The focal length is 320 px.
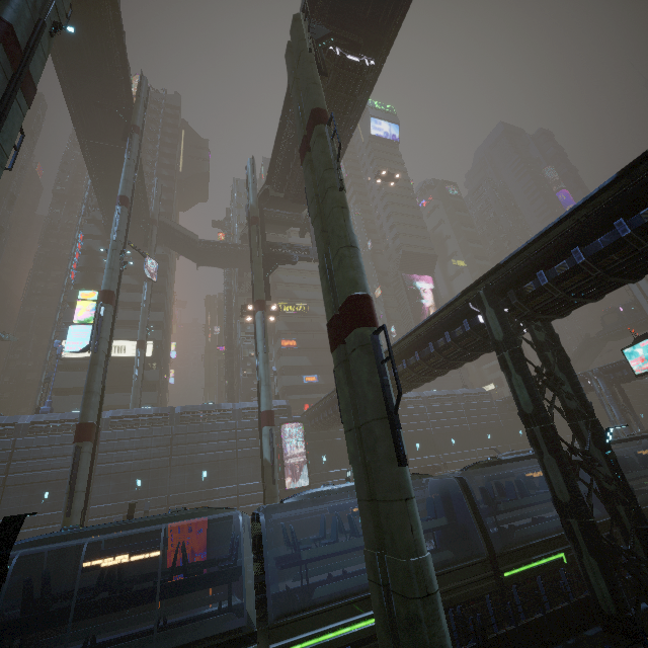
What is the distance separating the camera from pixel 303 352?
51.0 m

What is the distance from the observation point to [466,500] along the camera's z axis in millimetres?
12594

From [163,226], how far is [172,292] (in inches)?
745

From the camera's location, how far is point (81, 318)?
21.9m

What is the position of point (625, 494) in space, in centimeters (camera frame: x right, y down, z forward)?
(1073, 608, 1155)

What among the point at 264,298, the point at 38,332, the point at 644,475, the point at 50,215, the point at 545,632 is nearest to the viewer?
the point at 545,632

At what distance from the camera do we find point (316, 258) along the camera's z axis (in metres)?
32.1

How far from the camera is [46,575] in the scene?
29.7 feet

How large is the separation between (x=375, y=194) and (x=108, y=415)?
70.3 meters

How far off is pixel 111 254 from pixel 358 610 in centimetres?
2577

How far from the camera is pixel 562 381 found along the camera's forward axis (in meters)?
12.9

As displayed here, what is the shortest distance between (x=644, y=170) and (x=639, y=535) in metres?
11.7

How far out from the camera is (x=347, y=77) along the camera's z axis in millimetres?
20516

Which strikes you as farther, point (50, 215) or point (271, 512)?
point (50, 215)

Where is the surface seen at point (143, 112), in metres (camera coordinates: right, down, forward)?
(-18.18, -21.24, 32.59)

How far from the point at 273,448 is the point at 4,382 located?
224 feet

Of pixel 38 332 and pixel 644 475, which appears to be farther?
pixel 38 332

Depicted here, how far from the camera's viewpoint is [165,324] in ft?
168

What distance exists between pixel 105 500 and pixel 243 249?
35346 millimetres

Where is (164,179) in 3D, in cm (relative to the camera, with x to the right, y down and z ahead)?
(-2975, -2691, 6044)

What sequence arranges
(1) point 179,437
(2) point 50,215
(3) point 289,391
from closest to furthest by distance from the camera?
(1) point 179,437, (3) point 289,391, (2) point 50,215

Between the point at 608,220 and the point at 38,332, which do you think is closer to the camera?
the point at 608,220

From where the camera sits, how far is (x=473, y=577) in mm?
11164
